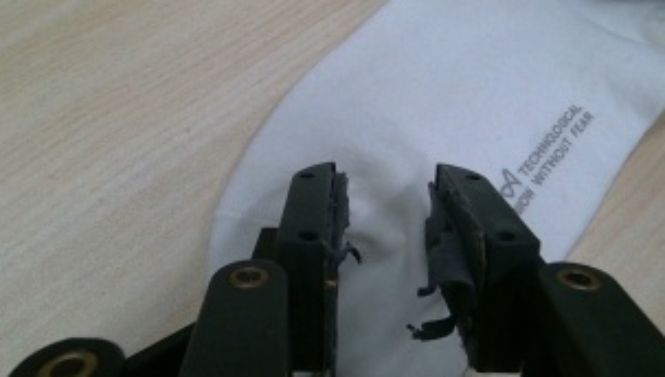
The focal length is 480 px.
Prompt: What's the camera depth reading for point (545, 108), in inches?
Response: I'd say 5.2 inches.

Prompt: How far away from the viewer does point (25, 163) sit, in inches?
Response: Point (25, 163) sits about 4.4 inches away.

Prompt: What's the distance from my viewpoint to point (249, 47), in inches?
Response: Roughly 5.2 inches.

Prompt: Point (532, 108) — depth, in inches?
Response: I'd say 5.2 inches.

Prompt: Please give distance of point (249, 47) from point (545, 108). I need it in inches.
Response: Close to 3.3 inches.

Prompt: From the viewpoint of this shot, is point (262, 183) under 9 inches away? Answer yes or no.
Response: Yes.

